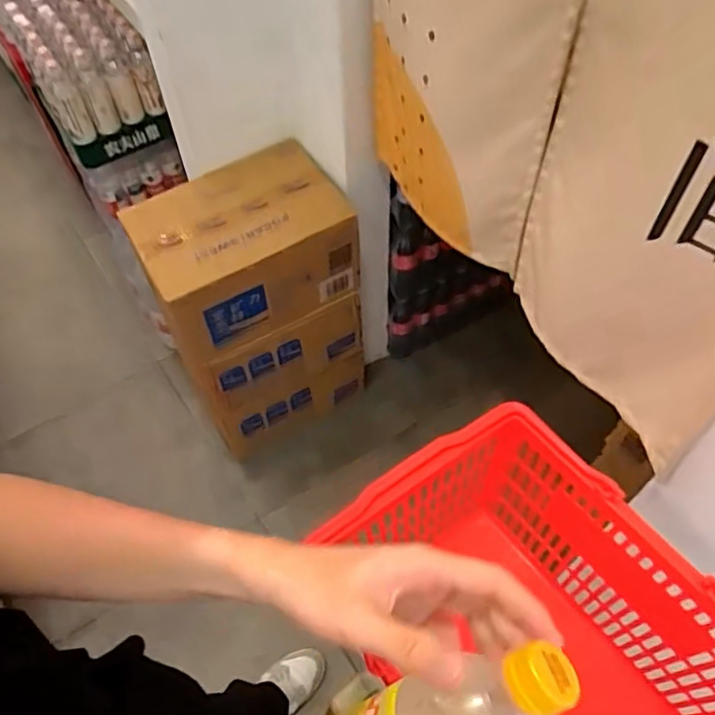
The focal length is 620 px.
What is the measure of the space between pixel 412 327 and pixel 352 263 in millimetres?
444

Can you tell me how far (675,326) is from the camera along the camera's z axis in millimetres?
770

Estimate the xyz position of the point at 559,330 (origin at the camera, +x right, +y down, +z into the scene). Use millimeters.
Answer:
(298, -31, 946)

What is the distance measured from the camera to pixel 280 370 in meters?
1.448

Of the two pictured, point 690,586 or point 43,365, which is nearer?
point 690,586

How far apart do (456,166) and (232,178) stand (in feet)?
1.593

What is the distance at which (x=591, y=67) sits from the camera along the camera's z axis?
716 millimetres

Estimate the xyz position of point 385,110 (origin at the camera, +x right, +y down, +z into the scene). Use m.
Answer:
(0.044, -0.416, 1.145)

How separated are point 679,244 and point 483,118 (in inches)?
13.32

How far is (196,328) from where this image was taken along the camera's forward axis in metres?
1.223

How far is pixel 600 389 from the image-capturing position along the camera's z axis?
3.056ft

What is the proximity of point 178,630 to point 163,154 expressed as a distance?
123.9 centimetres

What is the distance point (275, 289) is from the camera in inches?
49.48

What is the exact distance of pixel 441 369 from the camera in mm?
1800

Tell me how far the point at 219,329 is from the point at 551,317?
63.9 cm

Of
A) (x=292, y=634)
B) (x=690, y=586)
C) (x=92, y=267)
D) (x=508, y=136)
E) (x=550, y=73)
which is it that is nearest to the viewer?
(x=690, y=586)

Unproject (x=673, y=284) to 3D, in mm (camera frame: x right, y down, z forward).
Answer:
(358, -75, 738)

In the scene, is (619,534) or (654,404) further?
(654,404)

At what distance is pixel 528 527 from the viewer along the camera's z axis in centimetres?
73.3

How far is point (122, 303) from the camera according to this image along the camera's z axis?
1896 mm

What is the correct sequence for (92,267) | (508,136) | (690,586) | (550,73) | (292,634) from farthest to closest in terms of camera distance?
1. (92,267)
2. (292,634)
3. (508,136)
4. (550,73)
5. (690,586)

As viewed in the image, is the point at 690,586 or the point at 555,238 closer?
the point at 690,586

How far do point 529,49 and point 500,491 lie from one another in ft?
1.699
